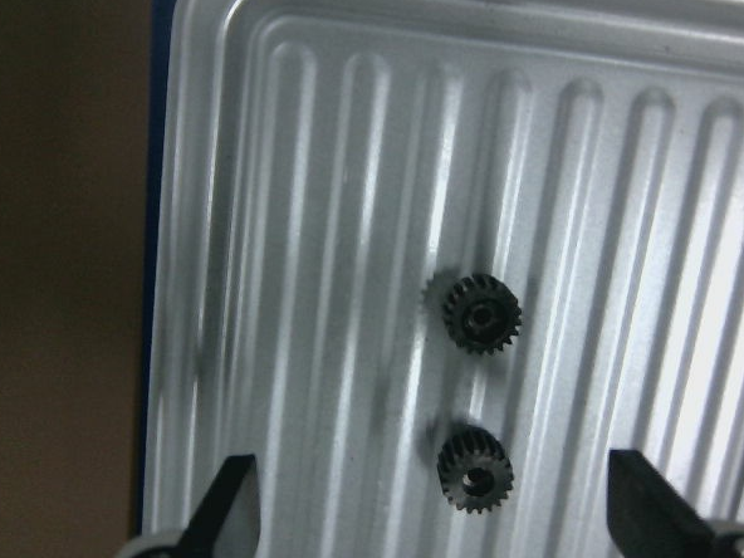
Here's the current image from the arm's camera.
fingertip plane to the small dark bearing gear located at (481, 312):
0.4 in.
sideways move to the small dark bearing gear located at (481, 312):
Right: 0.6 in.
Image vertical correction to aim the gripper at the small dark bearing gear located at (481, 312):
Up.
